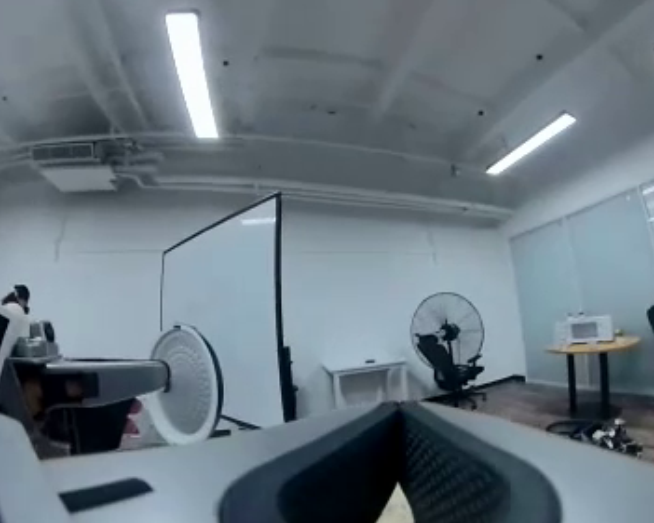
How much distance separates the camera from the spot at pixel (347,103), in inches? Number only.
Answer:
125.3
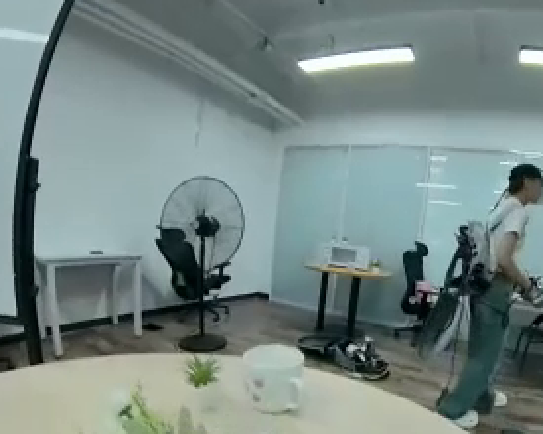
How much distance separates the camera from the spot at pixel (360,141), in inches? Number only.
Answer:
158.6
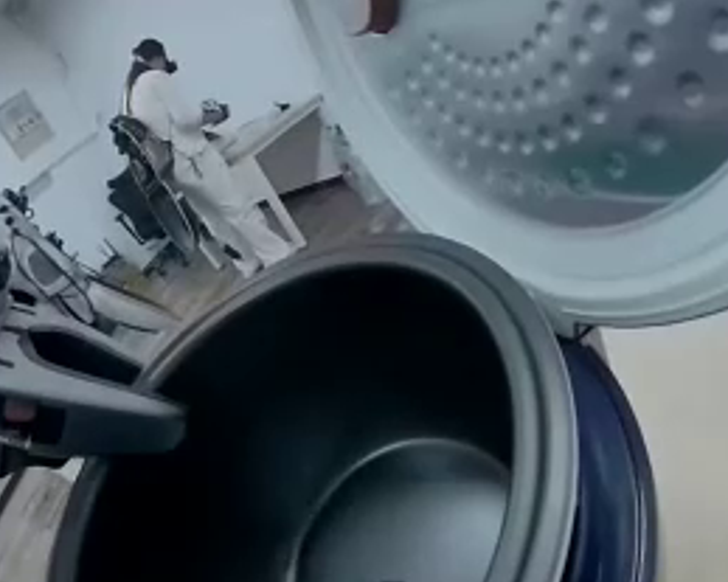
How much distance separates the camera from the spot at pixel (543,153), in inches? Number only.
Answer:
5.5
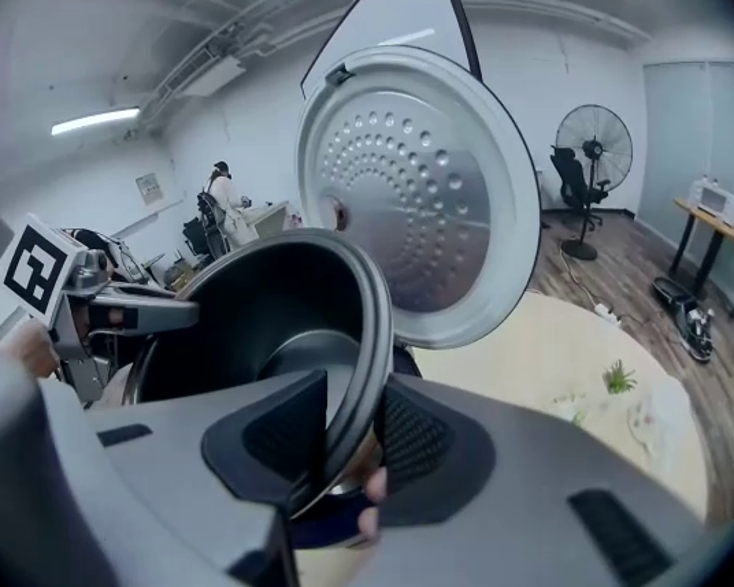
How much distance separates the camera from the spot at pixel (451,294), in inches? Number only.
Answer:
6.2
